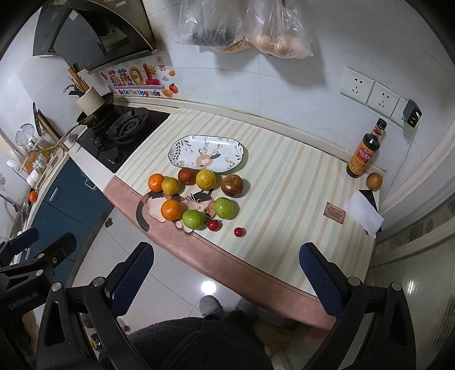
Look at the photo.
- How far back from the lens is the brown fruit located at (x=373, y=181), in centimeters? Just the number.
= 45.0
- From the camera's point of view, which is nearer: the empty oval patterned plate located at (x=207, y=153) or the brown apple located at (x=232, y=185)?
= brown apple
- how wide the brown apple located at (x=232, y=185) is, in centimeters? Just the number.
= 6.6
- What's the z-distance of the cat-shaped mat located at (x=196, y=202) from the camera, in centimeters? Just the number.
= 54.0
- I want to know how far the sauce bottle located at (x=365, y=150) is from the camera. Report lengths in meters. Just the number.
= 0.401
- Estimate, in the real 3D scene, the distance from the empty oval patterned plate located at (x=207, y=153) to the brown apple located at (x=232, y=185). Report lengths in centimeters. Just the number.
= 19.4
